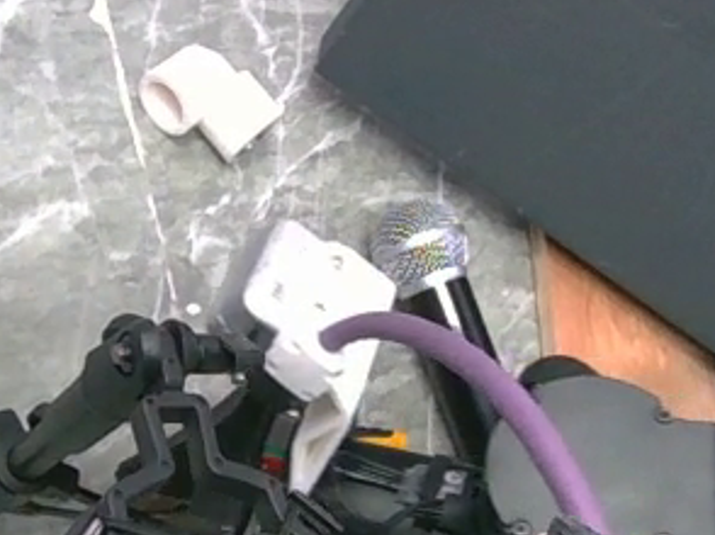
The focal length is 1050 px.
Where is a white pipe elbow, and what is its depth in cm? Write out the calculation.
Pixel: (207, 96)
Edges: (163, 63), (249, 142)
Apparent size = sqrt((249 - 163)^2 + (142 - 63)^2) = 117 px
Actual size: about 5.6 cm
Depth = focal length * actual size / apparent size = 1050 * 5.6 / 117 = 50.3 cm
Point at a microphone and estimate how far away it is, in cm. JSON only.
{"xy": [417, 246], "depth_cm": 52.9}
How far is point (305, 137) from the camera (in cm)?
57.4
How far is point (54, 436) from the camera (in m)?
0.331
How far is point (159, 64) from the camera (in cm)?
54.2
